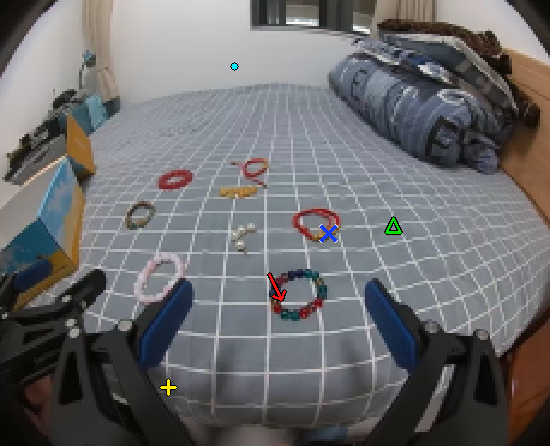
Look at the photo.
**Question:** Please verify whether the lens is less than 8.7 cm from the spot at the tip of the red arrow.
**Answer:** no

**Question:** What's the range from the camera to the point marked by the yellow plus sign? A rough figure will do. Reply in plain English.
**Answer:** 13 cm or so.

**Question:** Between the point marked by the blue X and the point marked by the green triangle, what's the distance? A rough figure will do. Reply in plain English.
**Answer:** About 11 cm.

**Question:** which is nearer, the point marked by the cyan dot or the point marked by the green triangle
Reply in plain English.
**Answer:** It's the point marked by the green triangle.

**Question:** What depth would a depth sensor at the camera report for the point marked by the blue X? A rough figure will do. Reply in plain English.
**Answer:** 27 cm from the camera.

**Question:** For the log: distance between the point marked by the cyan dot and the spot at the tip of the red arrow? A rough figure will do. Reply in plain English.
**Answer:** Close to 127 cm.

